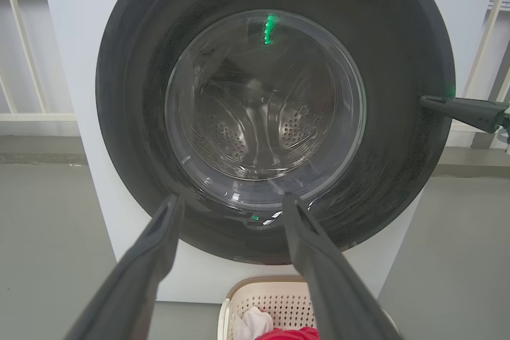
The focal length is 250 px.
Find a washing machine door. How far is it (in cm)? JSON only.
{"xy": [397, 81], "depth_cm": 32.4}
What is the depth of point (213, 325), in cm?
58.4
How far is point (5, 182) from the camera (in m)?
1.205
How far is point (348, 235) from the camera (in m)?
0.432
